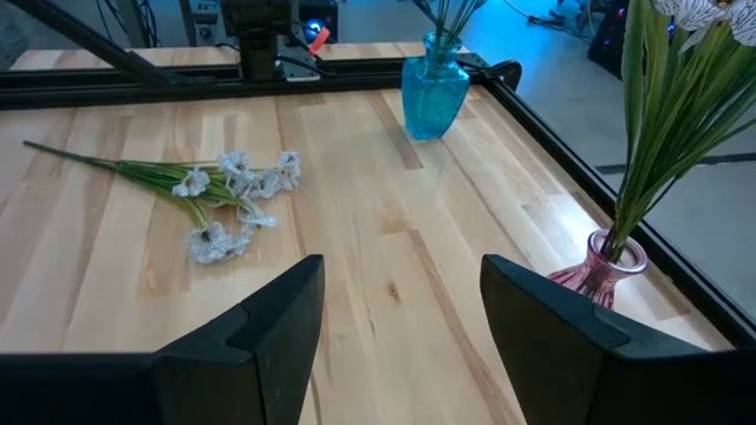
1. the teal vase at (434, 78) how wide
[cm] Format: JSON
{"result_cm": 8.4}
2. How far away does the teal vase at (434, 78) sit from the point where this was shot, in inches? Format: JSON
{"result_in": 18.2}
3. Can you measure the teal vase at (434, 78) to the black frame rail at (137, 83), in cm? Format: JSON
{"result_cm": 40.9}
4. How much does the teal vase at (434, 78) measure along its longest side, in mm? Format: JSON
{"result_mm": 130}
